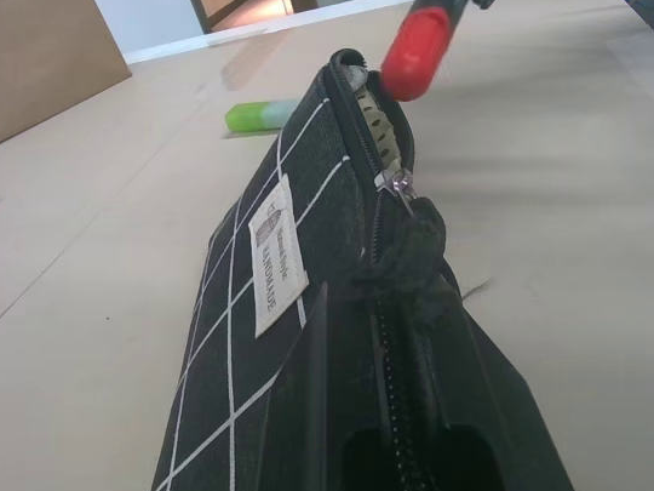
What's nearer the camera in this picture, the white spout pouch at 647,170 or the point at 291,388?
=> white spout pouch not visible
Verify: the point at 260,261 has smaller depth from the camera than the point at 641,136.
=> yes
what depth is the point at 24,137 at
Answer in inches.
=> 24.7
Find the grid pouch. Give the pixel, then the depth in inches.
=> 264,318, 5.5 inches
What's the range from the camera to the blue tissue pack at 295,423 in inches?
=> not in frame
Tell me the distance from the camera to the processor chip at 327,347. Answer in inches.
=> can't see any processor chip
